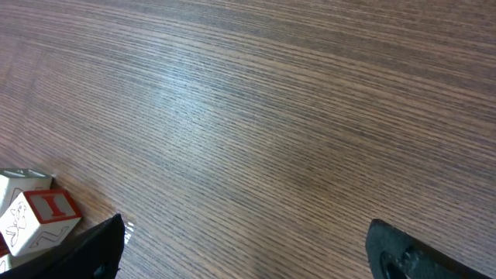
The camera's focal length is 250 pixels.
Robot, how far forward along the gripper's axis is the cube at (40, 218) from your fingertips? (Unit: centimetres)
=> Something like 5.1 cm.
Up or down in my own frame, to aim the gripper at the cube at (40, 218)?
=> Move the gripper down.
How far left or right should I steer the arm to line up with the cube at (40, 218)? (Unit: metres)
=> 0.132 m left.
